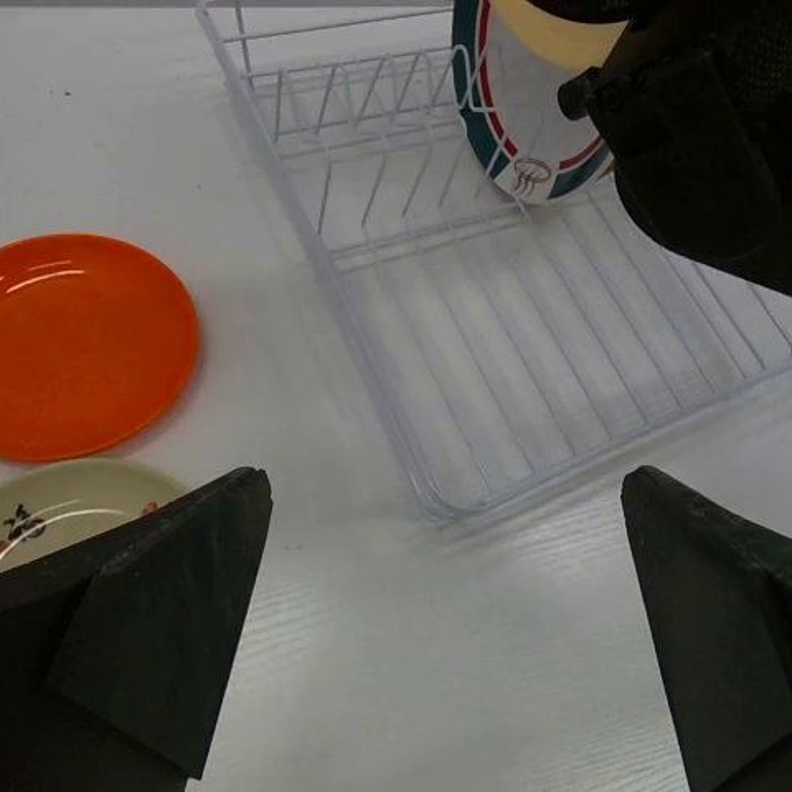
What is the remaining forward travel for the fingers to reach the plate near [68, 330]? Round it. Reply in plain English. Along the gripper's pointing direction, the plate near [68, 330] lies ahead of the fingertips by 20 cm.
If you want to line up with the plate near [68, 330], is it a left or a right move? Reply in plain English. For alignment with the plate near [68, 330], the direction of travel is left.
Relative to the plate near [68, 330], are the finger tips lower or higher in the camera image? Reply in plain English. The finger tips are lower in the camera image.
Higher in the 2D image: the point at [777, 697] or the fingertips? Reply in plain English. In the 2D image, the fingertips appear higher than the point at [777, 697].
